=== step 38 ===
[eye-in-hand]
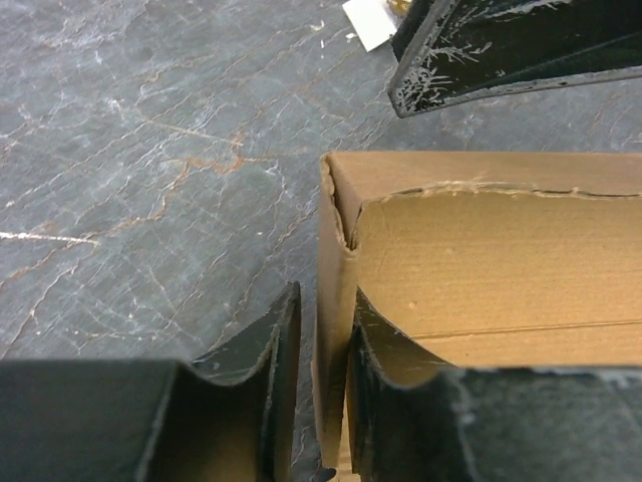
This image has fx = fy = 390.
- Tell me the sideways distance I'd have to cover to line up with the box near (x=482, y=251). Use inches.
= 3 to the right
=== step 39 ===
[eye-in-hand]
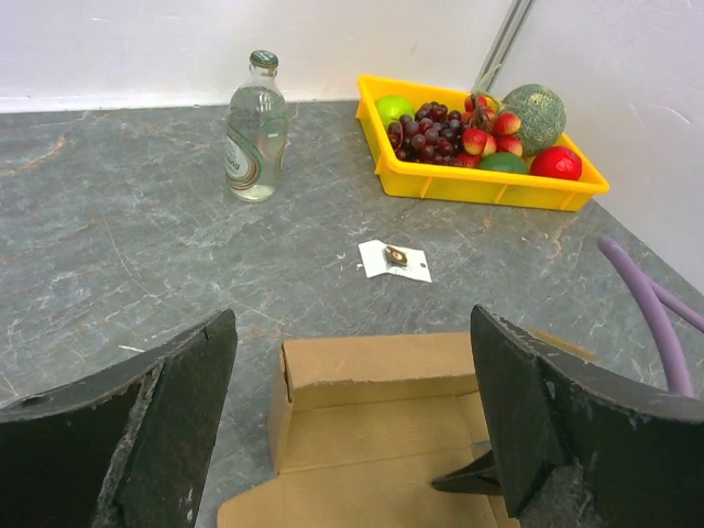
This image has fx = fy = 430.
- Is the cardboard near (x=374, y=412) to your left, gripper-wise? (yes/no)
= No
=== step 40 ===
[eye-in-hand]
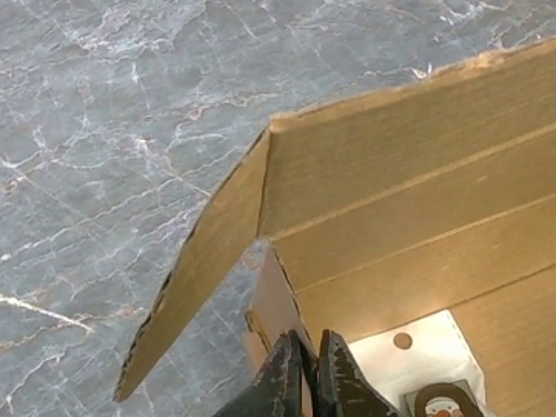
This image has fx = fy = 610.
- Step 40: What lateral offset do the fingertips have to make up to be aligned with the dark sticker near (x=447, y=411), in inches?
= 2 to the right
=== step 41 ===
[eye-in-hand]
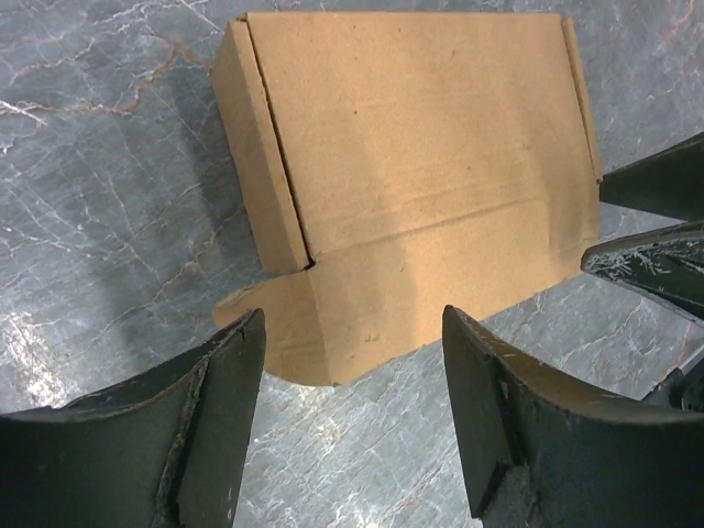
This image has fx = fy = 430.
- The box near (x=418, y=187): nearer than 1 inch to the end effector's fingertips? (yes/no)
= No
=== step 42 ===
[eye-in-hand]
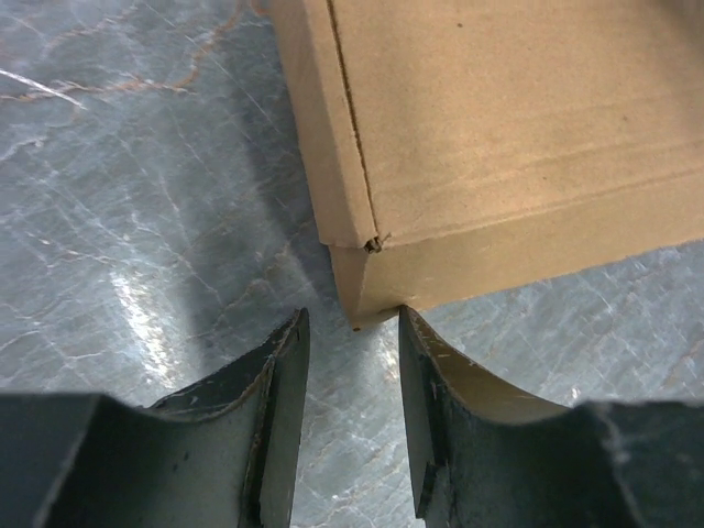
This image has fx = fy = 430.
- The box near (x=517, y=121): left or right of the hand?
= right
